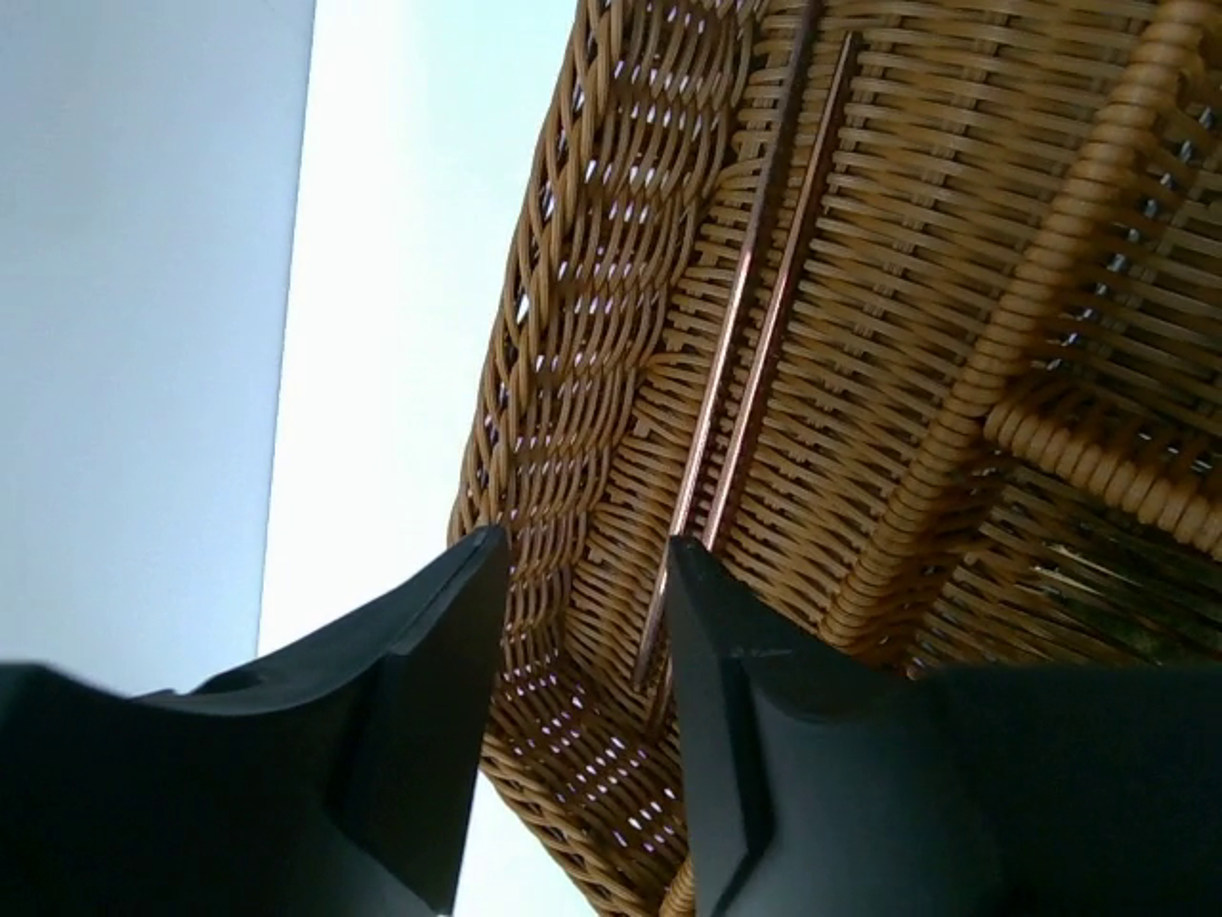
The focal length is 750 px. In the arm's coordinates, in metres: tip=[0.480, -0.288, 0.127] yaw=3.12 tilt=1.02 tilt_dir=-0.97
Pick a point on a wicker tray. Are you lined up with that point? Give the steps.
Wicker tray: at (982, 478)
Spot straight below the gripper: (820, 496)
Gap right in the picture ~ 0.053 m
Gap up in the picture ~ 0.013 m
Picture right, in the arm's axes = (cos(yaw), sin(yaw)) = (cos(3.12), sin(3.12)) = (-1.000, 0.022)
Picture up, in the arm's axes = (-sin(yaw), cos(yaw)) = (-0.022, -1.000)
Move = gap right * picture right + gap up * picture up = 0.053 * (-1.000, 0.022) + 0.013 * (-0.022, -1.000) = (-0.053, -0.012) m
New position = tip + move = (0.480, -0.288) + (-0.053, -0.012) = (0.427, -0.300) m
Length of the move = sqrt((-0.053)**2 + (-0.012)**2) = 0.054 m
Lined up (within 0.02 m)? 0.054 >= 0.02, so no
